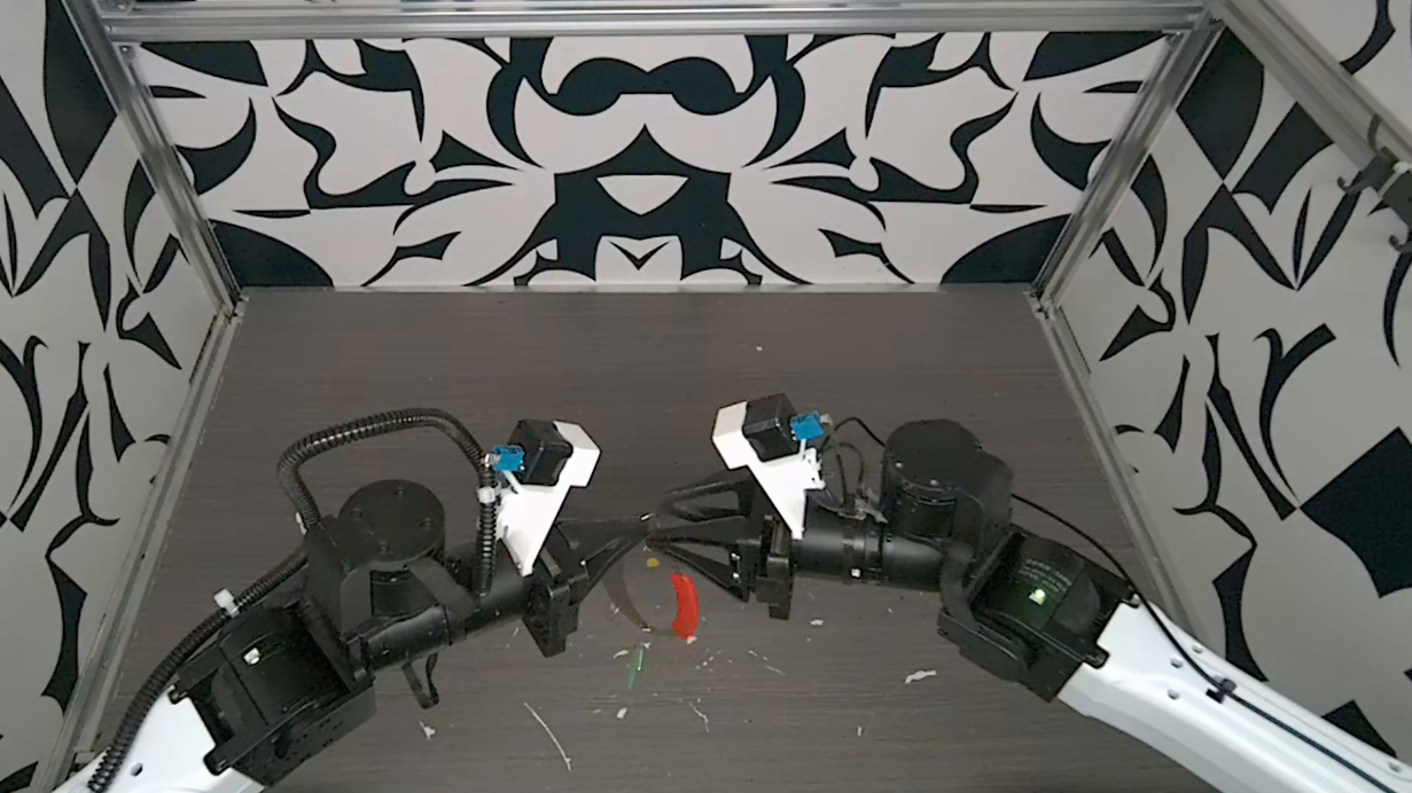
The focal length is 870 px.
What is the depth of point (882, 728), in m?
0.856
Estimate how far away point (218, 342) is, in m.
1.247
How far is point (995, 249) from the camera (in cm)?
123.8
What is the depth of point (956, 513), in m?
0.501
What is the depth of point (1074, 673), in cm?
48.4
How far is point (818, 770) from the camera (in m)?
0.824
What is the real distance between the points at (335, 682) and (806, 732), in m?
0.528
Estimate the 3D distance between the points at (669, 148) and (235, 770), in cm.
86.7
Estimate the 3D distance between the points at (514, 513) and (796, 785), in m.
0.482
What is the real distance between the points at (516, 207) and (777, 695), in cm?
68.9
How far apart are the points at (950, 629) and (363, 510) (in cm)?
35.6
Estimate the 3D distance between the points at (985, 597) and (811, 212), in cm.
75.4
